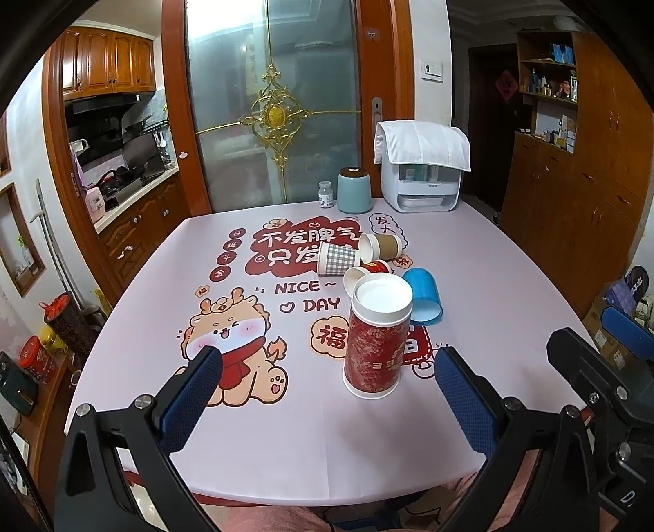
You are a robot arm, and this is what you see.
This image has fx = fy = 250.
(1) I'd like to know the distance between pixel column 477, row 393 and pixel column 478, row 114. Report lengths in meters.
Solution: about 3.72 meters
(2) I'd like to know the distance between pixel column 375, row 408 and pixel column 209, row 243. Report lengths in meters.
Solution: about 0.65 meters
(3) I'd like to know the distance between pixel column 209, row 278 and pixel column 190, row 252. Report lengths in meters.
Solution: about 0.18 meters
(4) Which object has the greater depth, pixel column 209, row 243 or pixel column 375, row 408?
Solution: pixel column 209, row 243
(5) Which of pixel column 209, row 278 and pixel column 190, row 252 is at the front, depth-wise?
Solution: pixel column 209, row 278
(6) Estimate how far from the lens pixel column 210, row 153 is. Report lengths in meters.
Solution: about 0.80 meters
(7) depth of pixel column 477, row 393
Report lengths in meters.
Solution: about 0.07 meters
